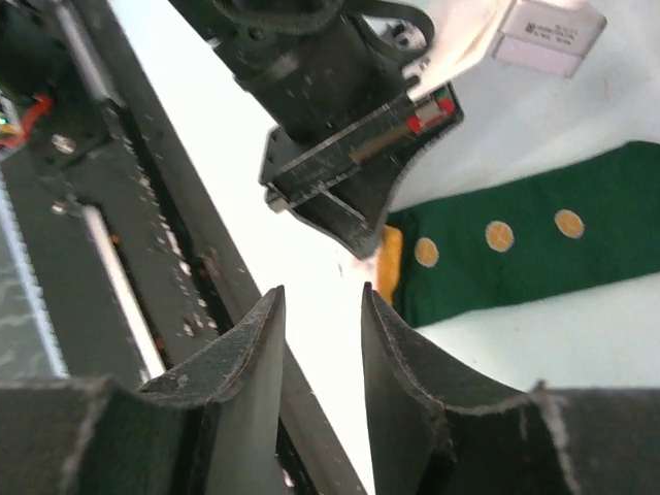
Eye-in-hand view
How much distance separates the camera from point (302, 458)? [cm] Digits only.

28.9

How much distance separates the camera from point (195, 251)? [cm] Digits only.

34.2

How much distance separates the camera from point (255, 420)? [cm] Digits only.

7.8

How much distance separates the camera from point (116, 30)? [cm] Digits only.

40.1

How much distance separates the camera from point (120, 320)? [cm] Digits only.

33.1

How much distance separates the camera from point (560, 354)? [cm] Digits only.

27.0

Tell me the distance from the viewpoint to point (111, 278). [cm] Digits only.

34.1

